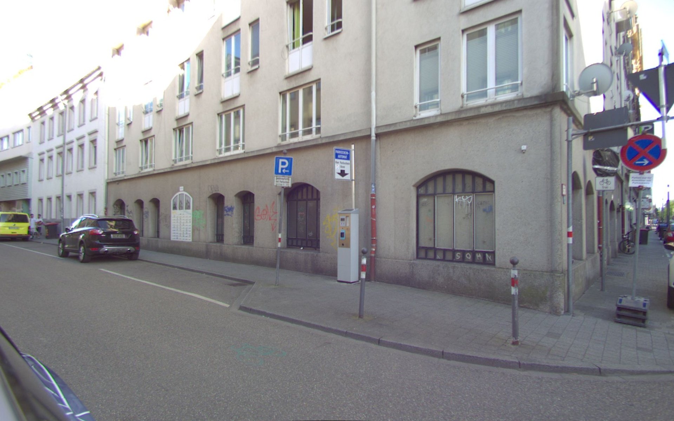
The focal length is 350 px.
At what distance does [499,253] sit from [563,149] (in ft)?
6.70

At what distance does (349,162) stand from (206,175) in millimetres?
6951

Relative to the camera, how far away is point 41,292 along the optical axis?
7.13 meters

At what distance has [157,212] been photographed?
1659cm

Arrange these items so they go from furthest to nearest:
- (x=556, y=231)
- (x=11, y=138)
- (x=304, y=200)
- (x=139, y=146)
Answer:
(x=11, y=138) → (x=139, y=146) → (x=304, y=200) → (x=556, y=231)

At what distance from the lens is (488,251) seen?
685 centimetres

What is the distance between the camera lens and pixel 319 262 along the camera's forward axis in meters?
9.28

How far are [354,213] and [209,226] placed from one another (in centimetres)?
718

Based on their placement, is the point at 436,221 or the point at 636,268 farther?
the point at 636,268

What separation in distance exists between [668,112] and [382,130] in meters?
4.79

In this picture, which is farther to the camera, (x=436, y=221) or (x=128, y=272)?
(x=128, y=272)

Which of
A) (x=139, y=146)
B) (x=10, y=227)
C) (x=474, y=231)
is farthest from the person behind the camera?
(x=10, y=227)

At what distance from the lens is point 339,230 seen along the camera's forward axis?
29.1ft

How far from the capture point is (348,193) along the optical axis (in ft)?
28.2

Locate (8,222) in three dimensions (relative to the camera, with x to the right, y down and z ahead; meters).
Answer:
(-20.81, 0.80, 22.53)

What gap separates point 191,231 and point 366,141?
28.3ft

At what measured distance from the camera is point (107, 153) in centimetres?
1981

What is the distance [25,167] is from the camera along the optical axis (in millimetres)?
29561

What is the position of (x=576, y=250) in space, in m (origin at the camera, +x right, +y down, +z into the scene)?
(4.10, 0.67, 5.86)

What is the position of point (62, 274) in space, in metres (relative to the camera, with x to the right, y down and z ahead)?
(-7.46, 1.76, 9.70)

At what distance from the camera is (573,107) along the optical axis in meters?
6.34

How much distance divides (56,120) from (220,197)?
21368mm
